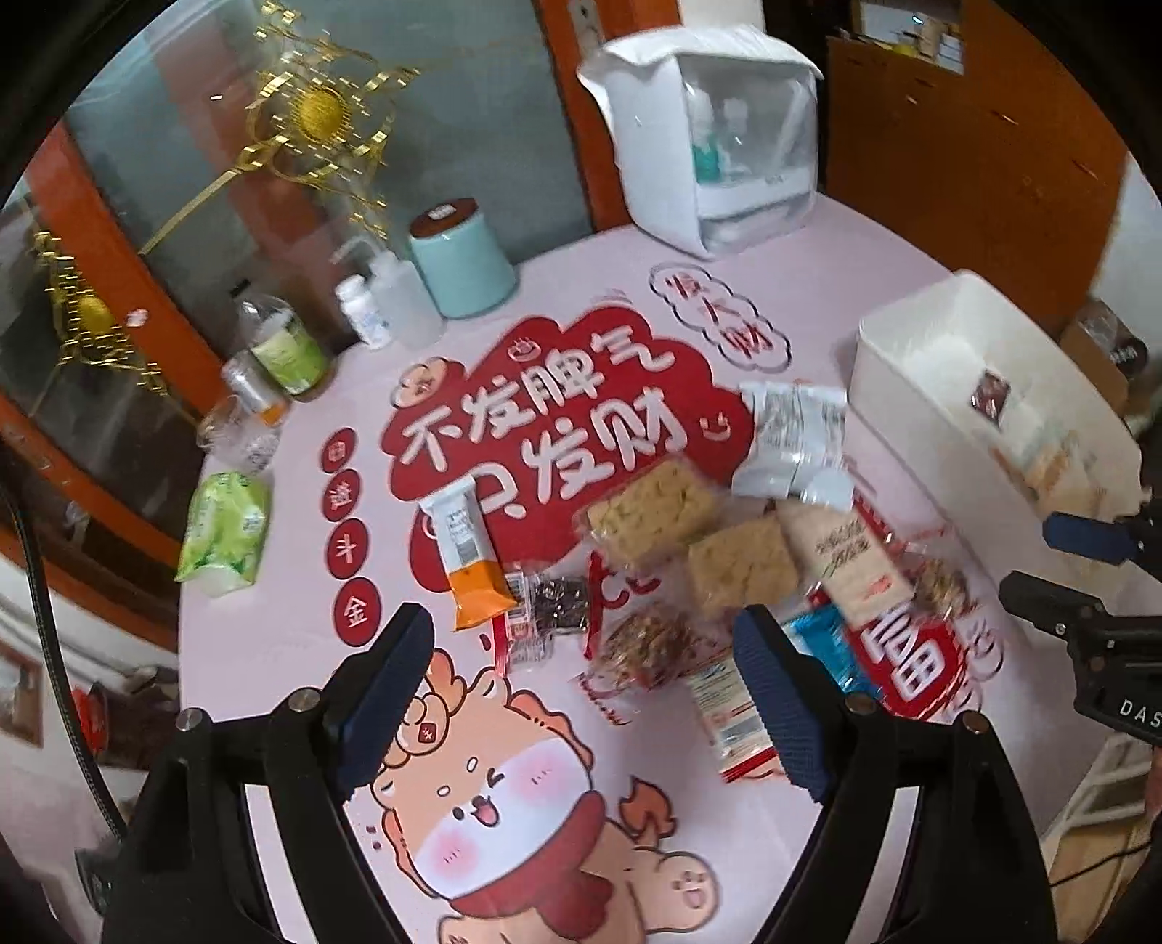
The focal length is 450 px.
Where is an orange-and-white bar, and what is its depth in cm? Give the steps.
Location: (465, 555)
Endpoints: (441, 559), (492, 545)
Apparent span = sqrt((492 - 441)**2 + (559 - 545)**2) = 53 px
Physical span ~ 4.1 cm
Depth = focal length * physical span / apparent span = 450 * 4.1 / 53 = 34.8 cm
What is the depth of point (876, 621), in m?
0.26
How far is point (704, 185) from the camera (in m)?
0.40
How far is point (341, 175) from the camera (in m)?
0.40
